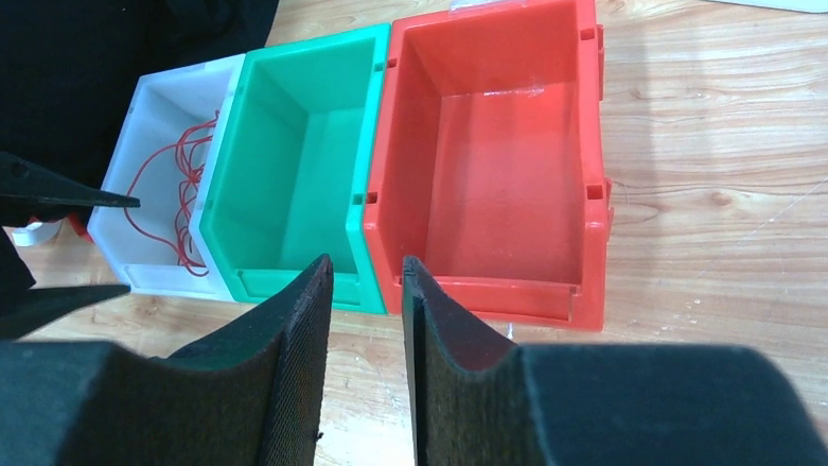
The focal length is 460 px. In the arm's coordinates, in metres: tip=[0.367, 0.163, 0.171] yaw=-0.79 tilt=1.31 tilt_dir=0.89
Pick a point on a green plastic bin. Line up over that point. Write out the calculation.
Green plastic bin: pixel (286, 194)
Where the gripper would land: (480, 337)
Gap right in the picture ~ -0.144 m
Gap up in the picture ~ 0.119 m
Picture right, in the arm's axes = (cos(yaw), sin(yaw)) = (cos(-0.79), sin(-0.79)) = (0.704, -0.710)
Picture up, in the arm's axes = (-sin(yaw), cos(yaw)) = (0.710, 0.704)
Move = gap right * picture right + gap up * picture up = -0.144 * (0.704, -0.710) + 0.119 * (0.710, 0.704) = (-0.017, 0.186) m
New position = tip + move = (0.367, 0.163) + (-0.017, 0.186) = (0.350, 0.349) m
Length of the move = sqrt((-0.017)**2 + 0.186**2) = 0.187 m
Lined up already (within 0.02 m)? 0.187 >= 0.02, so no
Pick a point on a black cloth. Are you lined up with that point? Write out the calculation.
Black cloth: pixel (65, 26)
Where the gripper would land: (480, 337)
Gap right in the picture ~ -0.284 m
Gap up in the picture ~ 0.241 m
Picture right, in the arm's axes = (cos(yaw), sin(yaw)) = (cos(-0.79), sin(-0.79)) = (0.704, -0.710)
Picture up, in the arm's axes = (-sin(yaw), cos(yaw)) = (0.710, 0.704)
Move = gap right * picture right + gap up * picture up = -0.284 * (0.704, -0.710) + 0.241 * (0.710, 0.704) = (-0.029, 0.371) m
New position = tip + move = (0.367, 0.163) + (-0.029, 0.371) = (0.338, 0.534) m
Length of the move = sqrt((-0.029)**2 + 0.371**2) = 0.372 m
Lined up (within 0.02 m)? 0.372 >= 0.02, so no
